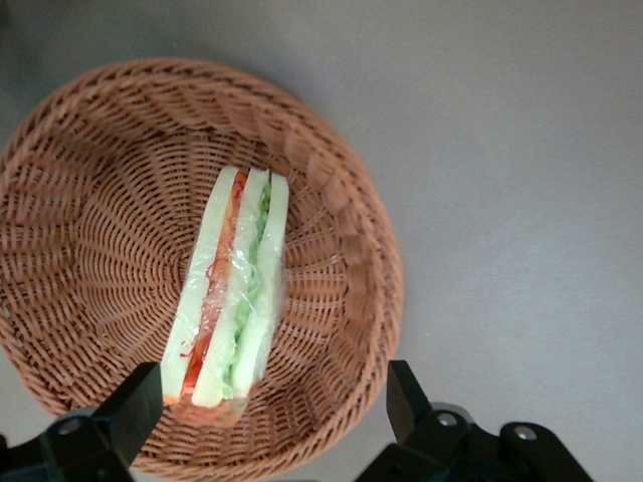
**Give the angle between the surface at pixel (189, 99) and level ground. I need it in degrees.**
61°

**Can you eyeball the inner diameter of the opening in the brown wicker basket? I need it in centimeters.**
26.9 cm

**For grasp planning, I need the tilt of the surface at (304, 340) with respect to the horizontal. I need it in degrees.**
6°

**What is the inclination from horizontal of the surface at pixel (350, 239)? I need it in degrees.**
61°

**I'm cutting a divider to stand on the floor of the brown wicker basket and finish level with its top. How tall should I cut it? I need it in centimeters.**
4.4 cm

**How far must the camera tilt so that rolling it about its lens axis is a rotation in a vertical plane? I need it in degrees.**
77°

